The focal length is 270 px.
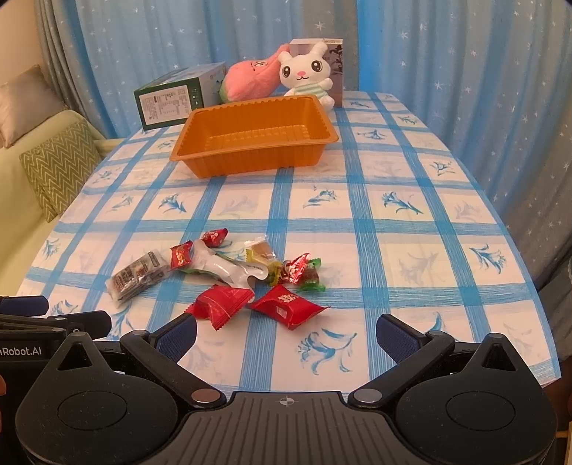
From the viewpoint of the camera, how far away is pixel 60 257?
1.159 feet

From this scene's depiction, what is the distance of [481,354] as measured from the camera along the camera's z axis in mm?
62

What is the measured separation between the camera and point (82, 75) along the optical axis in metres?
0.991

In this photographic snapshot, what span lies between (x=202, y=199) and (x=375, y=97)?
641 millimetres

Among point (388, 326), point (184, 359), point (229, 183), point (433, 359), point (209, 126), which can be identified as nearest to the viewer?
point (433, 359)

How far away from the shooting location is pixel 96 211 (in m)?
0.432

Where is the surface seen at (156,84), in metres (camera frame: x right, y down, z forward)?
(-0.352, -0.412, 0.619)

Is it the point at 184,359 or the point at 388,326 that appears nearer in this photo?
the point at 388,326

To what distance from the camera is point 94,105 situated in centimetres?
113.4

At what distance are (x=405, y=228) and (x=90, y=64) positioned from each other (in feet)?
5.230

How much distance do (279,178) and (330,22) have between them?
0.603 m

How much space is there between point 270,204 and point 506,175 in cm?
98.6

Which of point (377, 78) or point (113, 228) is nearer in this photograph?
point (113, 228)

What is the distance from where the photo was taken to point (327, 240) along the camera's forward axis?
13.52 inches

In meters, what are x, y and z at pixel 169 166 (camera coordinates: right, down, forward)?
(-0.236, -0.137, 0.514)

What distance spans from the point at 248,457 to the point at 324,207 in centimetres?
36.5

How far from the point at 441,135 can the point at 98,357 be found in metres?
1.025

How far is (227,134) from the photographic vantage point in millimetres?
573

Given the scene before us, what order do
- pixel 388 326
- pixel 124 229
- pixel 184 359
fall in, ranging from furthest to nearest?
1. pixel 124 229
2. pixel 184 359
3. pixel 388 326

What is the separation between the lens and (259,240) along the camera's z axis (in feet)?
1.129

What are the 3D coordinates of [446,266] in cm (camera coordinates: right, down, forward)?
(19.7, 3.9, 29.6)

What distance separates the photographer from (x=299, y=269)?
10.73 inches

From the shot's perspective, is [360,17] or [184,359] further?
[360,17]
